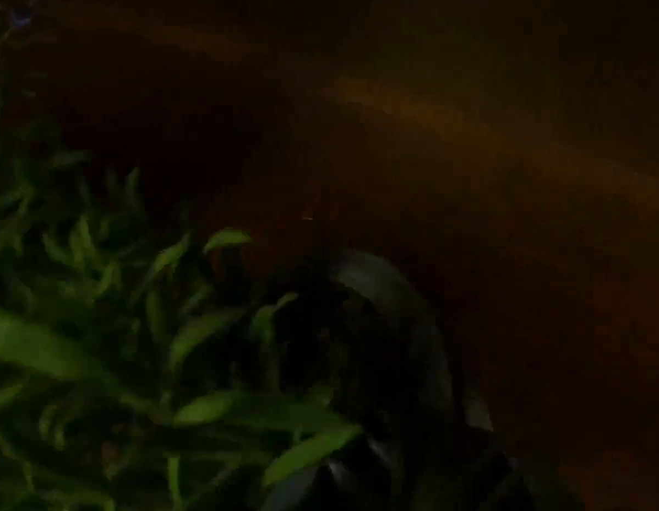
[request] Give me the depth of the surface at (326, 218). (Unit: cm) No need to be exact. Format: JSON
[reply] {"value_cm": 24}
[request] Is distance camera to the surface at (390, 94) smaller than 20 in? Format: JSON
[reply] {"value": true}
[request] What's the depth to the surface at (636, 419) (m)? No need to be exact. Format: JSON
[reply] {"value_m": 0.17}
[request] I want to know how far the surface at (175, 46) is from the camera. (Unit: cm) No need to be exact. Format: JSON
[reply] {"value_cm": 32}
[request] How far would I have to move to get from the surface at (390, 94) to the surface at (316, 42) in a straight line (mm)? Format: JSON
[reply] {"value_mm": 47}
